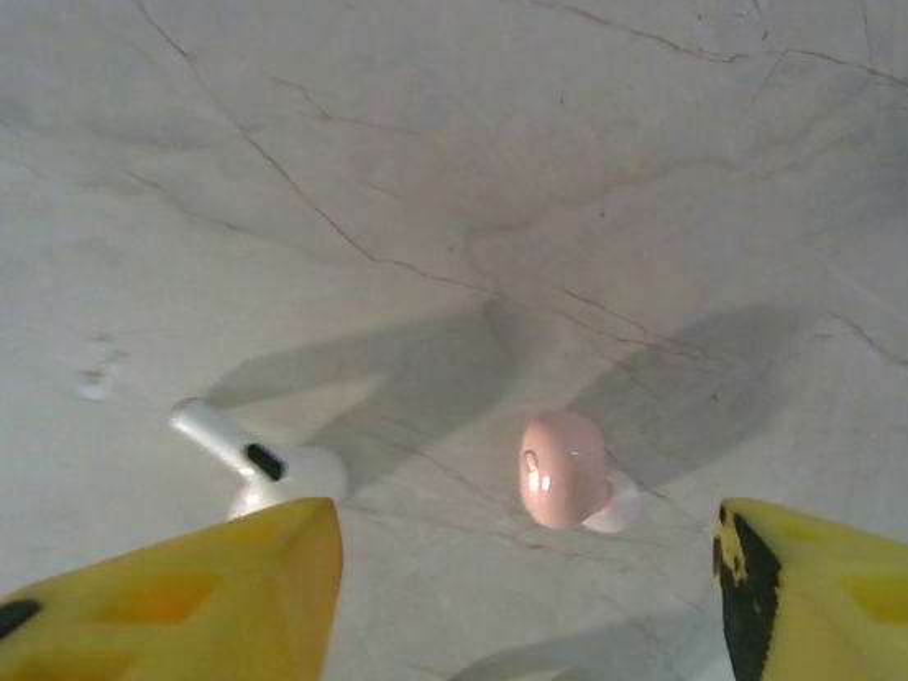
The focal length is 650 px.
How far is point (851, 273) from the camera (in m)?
0.125
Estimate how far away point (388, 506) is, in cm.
12.6
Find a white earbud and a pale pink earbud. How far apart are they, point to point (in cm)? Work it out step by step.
White earbud: pixel (293, 471), depth ~ 11.0 cm
Pale pink earbud: pixel (570, 484), depth ~ 11.3 cm
Difference in the image plane ~ 4.8 cm
Depth difference = 11.3 - 11.0 = 0.3 cm
Straight-line distance = sqrt(difference in the image plane**2 + depth difference**2) = sqrt(4.8**2 + 0.3**2) = 4.8 cm
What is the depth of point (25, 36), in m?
0.106
